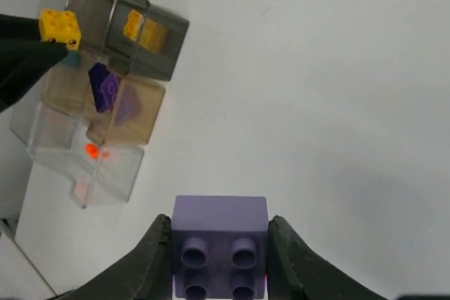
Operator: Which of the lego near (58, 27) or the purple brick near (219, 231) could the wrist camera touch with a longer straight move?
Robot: the lego
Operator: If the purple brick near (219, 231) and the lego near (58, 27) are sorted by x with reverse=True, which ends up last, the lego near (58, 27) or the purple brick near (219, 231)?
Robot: the lego
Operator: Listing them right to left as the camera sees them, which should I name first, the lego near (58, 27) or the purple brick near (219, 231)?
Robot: the purple brick
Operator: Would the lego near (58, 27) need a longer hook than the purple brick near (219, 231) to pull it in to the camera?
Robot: yes
